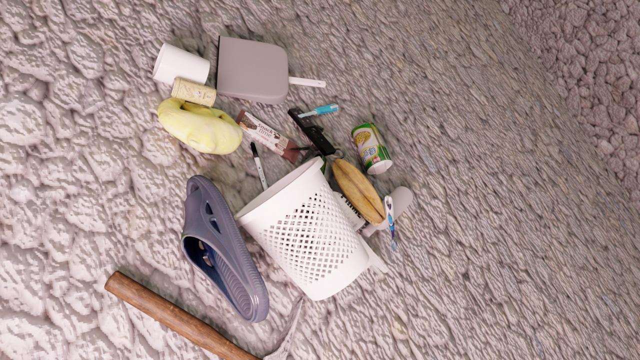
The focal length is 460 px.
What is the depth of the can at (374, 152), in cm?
114.9
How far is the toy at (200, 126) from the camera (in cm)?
87.5
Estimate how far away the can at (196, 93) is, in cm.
89.0
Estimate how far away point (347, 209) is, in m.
0.98
